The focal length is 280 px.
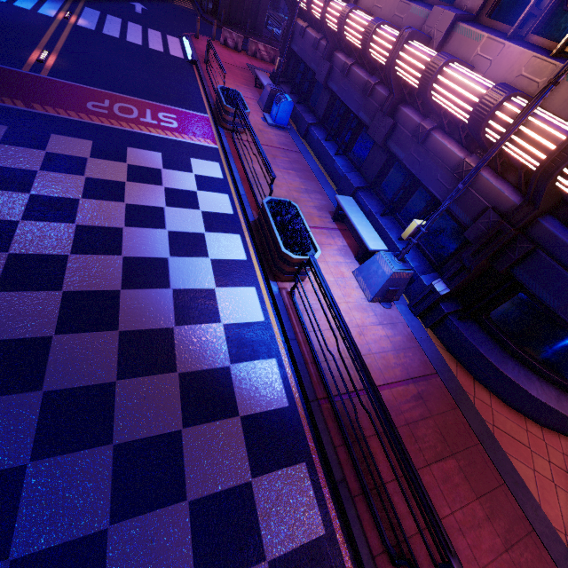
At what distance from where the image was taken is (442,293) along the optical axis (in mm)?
6965

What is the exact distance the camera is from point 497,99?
17.2 feet

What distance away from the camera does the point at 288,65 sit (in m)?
15.6

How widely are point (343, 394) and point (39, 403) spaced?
15.8ft

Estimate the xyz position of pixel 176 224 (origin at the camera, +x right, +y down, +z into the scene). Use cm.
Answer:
(-272, -151, 717)

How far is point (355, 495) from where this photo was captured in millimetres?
4391

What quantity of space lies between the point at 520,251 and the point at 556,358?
2.80 metres

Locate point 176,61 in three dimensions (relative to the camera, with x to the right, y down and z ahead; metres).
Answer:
(-5.67, -11.68, 14.92)

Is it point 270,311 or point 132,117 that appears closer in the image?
point 270,311

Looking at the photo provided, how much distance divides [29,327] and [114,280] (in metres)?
1.47

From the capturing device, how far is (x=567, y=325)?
5766 millimetres

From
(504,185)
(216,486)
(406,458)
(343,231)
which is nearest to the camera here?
(406,458)

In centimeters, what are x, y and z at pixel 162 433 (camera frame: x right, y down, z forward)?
(-181, 223, 423)

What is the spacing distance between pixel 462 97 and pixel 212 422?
25.9 ft

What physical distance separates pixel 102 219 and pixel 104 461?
4.98m

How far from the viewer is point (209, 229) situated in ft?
24.4

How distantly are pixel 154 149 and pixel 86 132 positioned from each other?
1.84 metres

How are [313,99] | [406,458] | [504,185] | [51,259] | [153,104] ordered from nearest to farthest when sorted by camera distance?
[406,458] < [51,259] < [504,185] < [153,104] < [313,99]

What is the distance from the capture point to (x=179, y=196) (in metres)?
7.91

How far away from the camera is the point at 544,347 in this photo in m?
6.36

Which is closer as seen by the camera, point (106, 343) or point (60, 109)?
point (106, 343)

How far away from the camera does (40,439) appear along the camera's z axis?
3.74 metres

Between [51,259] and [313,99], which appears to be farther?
[313,99]
